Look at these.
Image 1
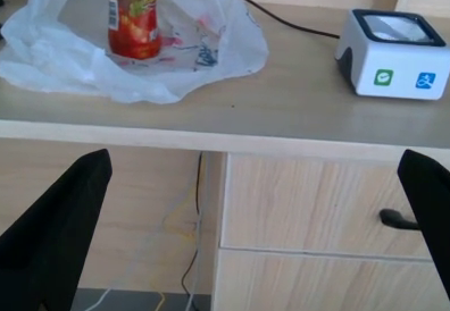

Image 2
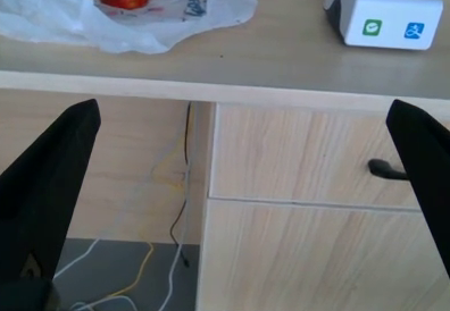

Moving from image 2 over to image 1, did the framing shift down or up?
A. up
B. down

A

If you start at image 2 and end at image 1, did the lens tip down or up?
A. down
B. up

B

